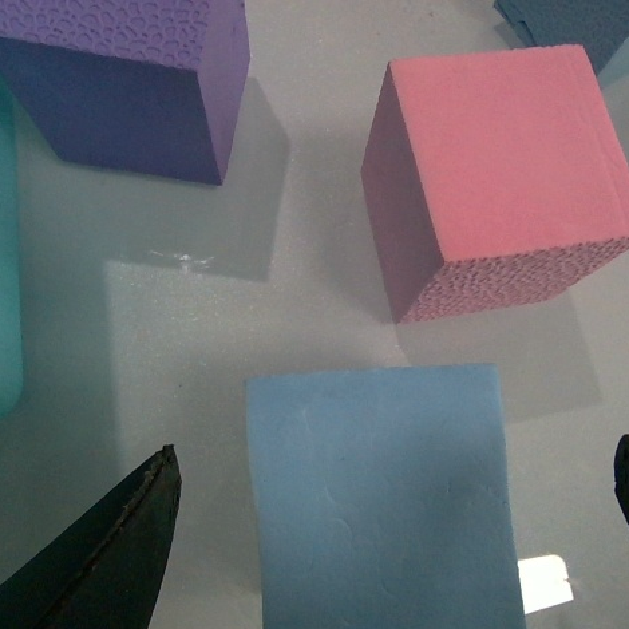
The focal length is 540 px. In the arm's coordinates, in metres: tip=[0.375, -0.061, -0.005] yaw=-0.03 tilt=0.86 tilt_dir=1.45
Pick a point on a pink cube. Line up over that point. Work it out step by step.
Pink cube: pixel (495, 188)
Going straight down, the gripper lands at: (366, 450)
Gap right in the image ~ 0.034 m
Gap up in the image ~ 0.068 m
Image right, in the arm's axes = (cos(yaw), sin(yaw)) = (cos(-0.03), sin(-0.03)) = (1.000, -0.030)
Image up, in the arm's axes = (-sin(yaw), cos(yaw)) = (0.030, 1.000)
Move = gap right * image right + gap up * image up = 0.034 * (1.000, -0.030) + 0.068 * (0.030, 1.000) = (0.036, 0.067) m
New position = tip + move = (0.375, -0.061) + (0.036, 0.067) = (0.411, 0.006) m
Length of the move = sqrt(0.036**2 + 0.067**2) = 0.076 m
Lined up before moving (within 0.02 m)? 0.076 >= 0.02, so no
